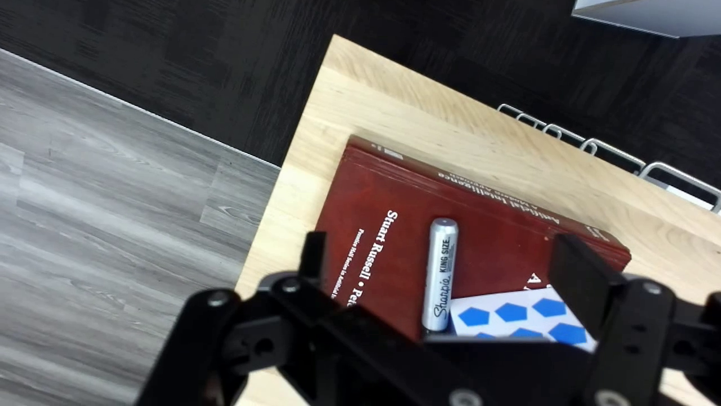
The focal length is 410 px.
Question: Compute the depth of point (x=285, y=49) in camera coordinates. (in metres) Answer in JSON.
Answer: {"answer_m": 1.132}

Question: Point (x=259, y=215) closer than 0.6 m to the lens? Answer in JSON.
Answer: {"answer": false}

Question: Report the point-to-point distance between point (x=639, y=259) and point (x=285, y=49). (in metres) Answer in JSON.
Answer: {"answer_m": 1.009}

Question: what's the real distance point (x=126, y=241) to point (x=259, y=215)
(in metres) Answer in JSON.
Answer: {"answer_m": 0.450}

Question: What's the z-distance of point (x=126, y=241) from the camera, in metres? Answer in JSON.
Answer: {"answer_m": 1.340}

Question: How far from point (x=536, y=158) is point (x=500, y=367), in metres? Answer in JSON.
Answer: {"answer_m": 0.286}

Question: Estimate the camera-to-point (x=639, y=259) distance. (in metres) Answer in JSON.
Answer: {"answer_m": 0.367}

